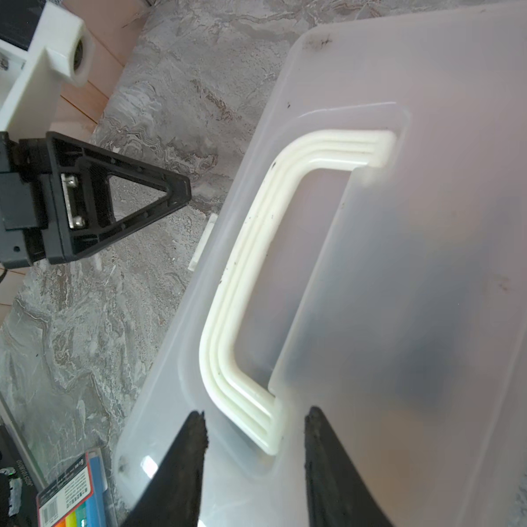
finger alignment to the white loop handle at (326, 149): right 3.6 cm / up 6.9 cm
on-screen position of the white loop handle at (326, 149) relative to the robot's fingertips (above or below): above
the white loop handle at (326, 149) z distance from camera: 13.1 cm
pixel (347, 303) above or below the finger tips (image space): above
